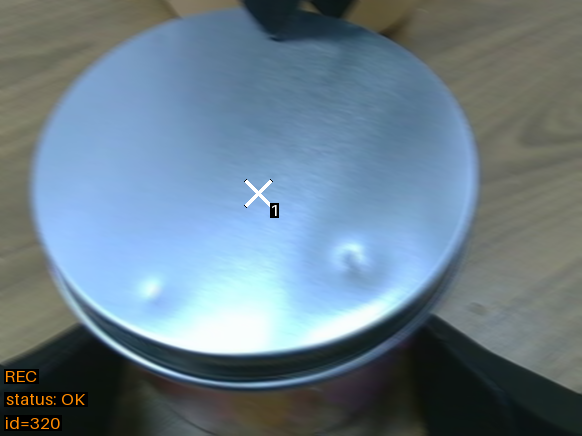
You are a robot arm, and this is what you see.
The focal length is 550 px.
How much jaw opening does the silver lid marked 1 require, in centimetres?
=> 7.6cm
